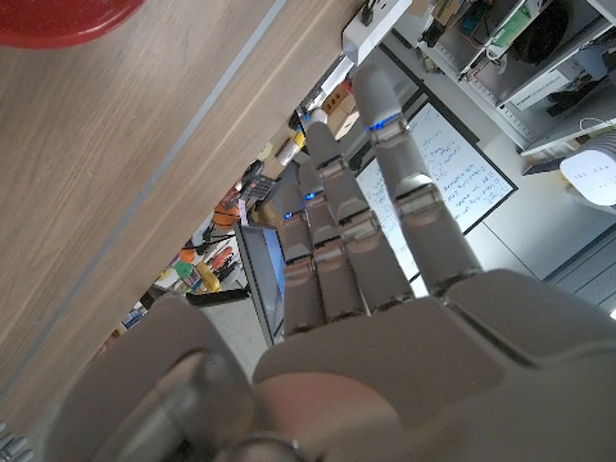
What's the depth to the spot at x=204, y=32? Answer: 0.31 m
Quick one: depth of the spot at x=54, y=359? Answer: 0.58 m
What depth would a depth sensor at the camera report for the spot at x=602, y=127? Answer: 1.48 m
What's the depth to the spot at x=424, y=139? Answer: 2.05 m
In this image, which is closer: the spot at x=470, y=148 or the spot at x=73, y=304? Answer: The spot at x=73, y=304
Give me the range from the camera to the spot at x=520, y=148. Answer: 2.18 m
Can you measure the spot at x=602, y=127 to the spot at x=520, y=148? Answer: 0.71 m
